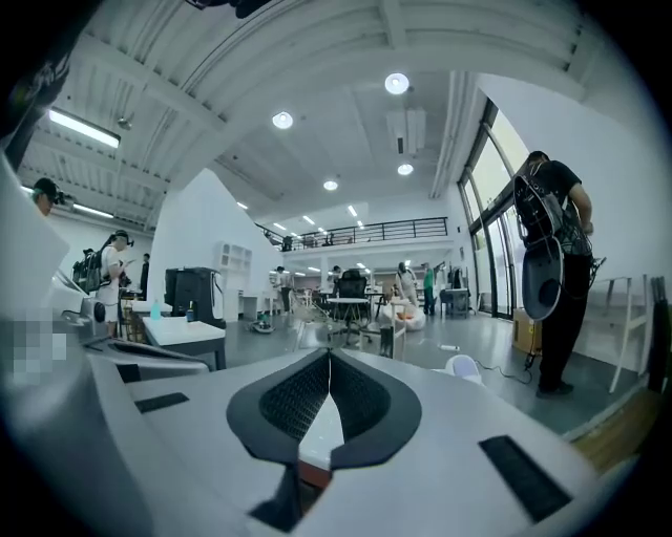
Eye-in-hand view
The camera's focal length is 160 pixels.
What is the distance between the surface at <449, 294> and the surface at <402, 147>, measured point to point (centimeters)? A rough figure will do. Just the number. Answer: 430
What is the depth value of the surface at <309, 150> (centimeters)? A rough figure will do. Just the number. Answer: 415
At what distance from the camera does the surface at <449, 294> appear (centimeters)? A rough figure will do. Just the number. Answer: 385
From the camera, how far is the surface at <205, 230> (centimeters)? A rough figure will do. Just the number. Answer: 285
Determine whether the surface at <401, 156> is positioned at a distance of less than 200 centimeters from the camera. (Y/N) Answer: N
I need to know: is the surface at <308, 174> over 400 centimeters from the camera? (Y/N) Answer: Y
